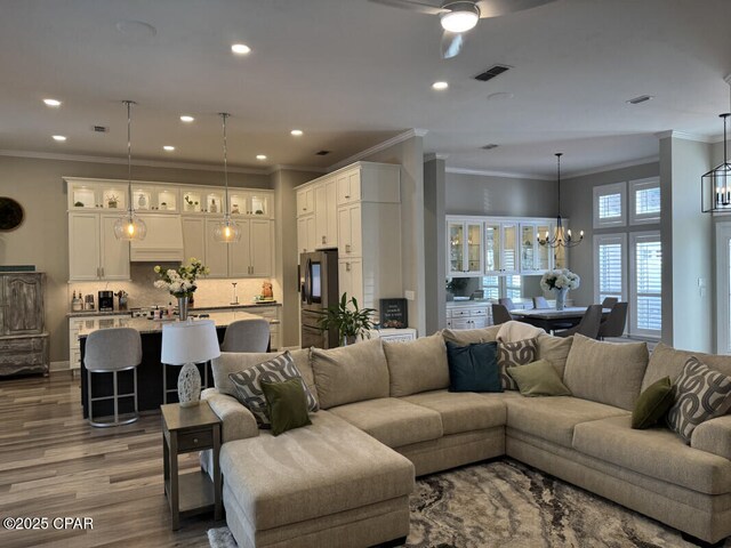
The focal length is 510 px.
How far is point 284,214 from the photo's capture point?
8516mm

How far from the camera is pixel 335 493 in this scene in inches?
101

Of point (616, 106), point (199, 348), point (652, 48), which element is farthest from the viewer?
point (616, 106)

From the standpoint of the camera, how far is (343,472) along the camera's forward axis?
104 inches

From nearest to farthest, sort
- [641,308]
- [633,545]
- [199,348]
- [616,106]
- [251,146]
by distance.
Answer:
1. [633,545]
2. [199,348]
3. [616,106]
4. [251,146]
5. [641,308]

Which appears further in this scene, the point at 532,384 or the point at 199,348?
the point at 532,384

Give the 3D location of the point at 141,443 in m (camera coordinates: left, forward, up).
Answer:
(1.98, 4.48, -1.49)

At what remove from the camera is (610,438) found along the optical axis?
10.4 ft

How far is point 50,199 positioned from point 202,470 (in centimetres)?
593

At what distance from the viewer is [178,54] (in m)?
3.97

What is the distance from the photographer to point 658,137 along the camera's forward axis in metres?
7.04

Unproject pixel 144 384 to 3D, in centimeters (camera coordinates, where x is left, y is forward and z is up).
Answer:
(239, 551, -119)

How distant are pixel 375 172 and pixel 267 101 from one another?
71.9 inches

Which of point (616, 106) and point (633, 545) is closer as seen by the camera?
point (633, 545)

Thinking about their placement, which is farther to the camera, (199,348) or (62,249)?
(62,249)

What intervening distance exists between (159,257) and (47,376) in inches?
88.9

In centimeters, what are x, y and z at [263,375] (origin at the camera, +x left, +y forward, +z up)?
(70, 349, -69)

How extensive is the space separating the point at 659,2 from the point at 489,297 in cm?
679

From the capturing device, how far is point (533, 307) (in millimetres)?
8188

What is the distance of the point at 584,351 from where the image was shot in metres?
4.12

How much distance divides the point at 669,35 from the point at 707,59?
0.76 metres

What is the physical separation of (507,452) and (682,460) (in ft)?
4.60

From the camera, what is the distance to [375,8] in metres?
3.29
